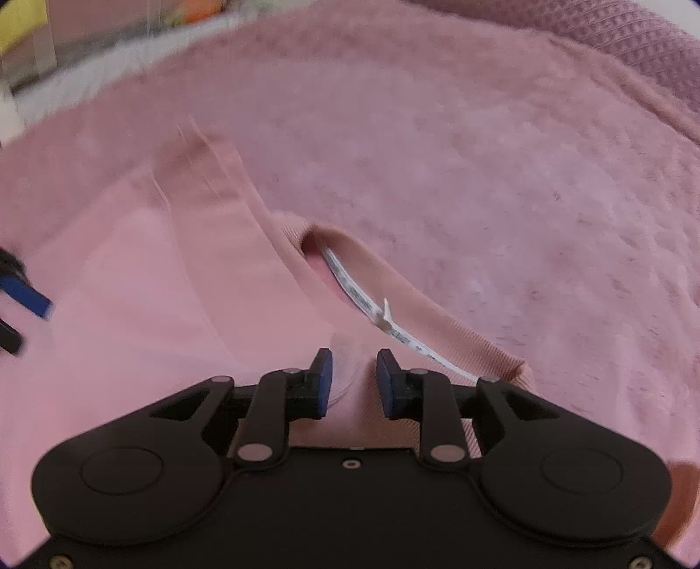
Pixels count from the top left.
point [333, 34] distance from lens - 734 mm.
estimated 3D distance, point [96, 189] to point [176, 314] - 313 mm.
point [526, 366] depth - 148 mm.
